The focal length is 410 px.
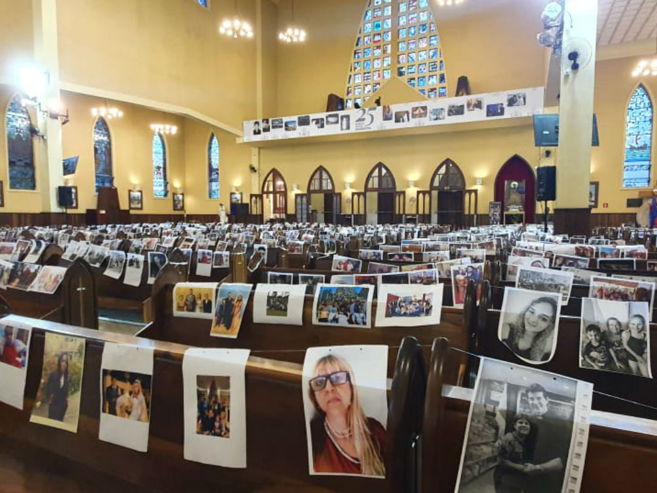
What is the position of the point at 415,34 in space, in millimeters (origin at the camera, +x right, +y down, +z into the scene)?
(3655, -8921, 17301)

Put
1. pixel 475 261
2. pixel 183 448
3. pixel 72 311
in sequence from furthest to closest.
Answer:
1. pixel 475 261
2. pixel 72 311
3. pixel 183 448

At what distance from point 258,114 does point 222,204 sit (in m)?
4.54

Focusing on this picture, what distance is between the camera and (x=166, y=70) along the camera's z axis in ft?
44.9

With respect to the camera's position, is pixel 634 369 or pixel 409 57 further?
pixel 409 57

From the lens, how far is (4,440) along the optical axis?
1299mm

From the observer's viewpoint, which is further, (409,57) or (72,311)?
(409,57)

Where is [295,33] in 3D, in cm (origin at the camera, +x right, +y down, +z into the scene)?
(-124, -790, 1510)

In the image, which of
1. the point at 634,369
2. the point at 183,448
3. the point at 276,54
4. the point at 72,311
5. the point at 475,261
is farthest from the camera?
the point at 276,54

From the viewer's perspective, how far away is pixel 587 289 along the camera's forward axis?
1.90 m

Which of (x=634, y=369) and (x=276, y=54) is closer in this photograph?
(x=634, y=369)

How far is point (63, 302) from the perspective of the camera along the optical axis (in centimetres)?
199

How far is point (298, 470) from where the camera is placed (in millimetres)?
977

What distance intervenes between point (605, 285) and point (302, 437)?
149 cm

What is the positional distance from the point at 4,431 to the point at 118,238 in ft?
13.0

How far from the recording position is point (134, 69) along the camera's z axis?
12588 mm

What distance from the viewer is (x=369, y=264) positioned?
2.53 m

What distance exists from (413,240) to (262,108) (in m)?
15.4

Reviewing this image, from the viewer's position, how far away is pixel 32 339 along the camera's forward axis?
1.24 m

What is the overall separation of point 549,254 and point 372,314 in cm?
197

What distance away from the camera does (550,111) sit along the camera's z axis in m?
14.2

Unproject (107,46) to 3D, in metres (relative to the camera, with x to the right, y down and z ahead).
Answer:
(-6.50, -5.87, 11.79)

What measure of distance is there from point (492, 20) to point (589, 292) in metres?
17.5
